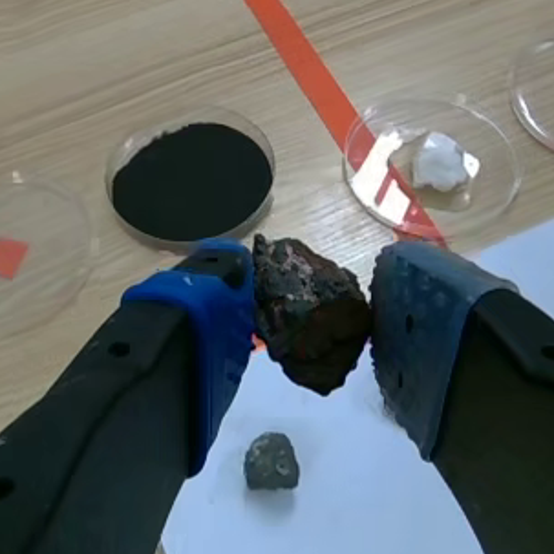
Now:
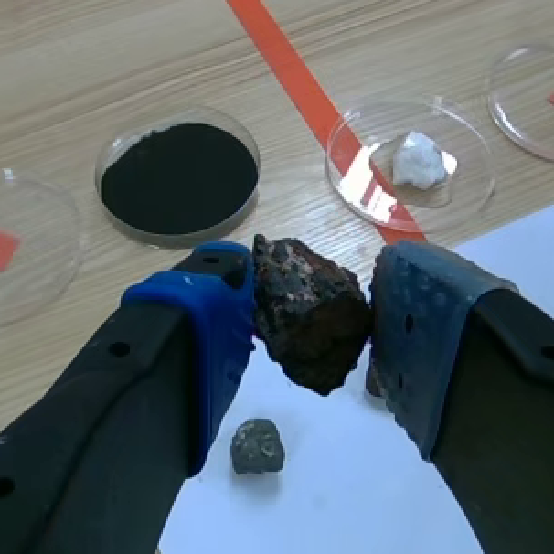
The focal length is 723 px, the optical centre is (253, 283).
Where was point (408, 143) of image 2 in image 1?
[429, 144]
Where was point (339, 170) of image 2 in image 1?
[354, 171]
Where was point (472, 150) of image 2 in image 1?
[494, 150]
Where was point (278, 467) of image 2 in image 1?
[293, 484]
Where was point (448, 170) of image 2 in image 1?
[470, 172]
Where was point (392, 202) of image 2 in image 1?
[407, 203]
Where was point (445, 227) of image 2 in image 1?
[466, 232]
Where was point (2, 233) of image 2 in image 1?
[11, 238]
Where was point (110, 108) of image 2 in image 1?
[121, 108]
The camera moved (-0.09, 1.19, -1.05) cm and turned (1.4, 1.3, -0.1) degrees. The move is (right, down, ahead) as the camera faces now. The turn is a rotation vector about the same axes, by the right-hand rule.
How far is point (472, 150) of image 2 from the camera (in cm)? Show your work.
Match in image 1: (494, 150)
Lens distortion: small
With the camera's turn undone = (494, 150) rotated by (-1.4, -1.3, 0.1) degrees = (475, 169)
Parallax in y = 169 - 150 = 19 px
Pixels from centre = 169 - 283 = -114 px
Depth = (focal length * move down - pixels from centre * move ahead) / parallax = (723 * 1.19 - (-114) * (-1.05)) / 19 = (860.37 - 119.7) / 19 = 740.67 / 19 = 39.0 cm
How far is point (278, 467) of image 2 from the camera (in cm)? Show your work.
Match in image 1: (293, 484)
Lens distortion: small
With the camera's turn undone = (293, 484) rotated by (-1.4, -1.3, 0.1) degrees = (276, 503)
Parallax in y = 503 - 467 = 36 px
Pixels from centre = 503 - 283 = 220 px
Depth = (focal length * move down - pixels from centre * move ahead) / parallax = (723 * 1.19 - 220 * (-1.05)) / 36 = (860.37 - (-231)) / 36 = 1091.37 / 36 = 30.3 cm
